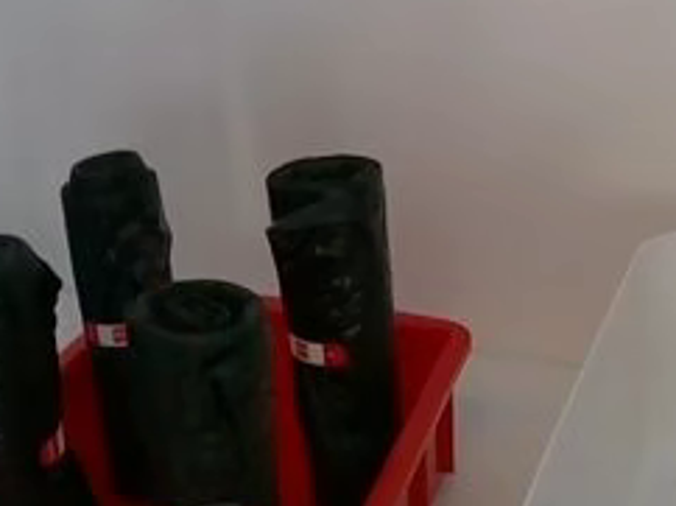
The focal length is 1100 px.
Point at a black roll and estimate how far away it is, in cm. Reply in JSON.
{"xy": [328, 202], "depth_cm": 42.9}
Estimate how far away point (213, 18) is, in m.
0.607
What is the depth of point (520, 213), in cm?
59.8
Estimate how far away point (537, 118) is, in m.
0.575
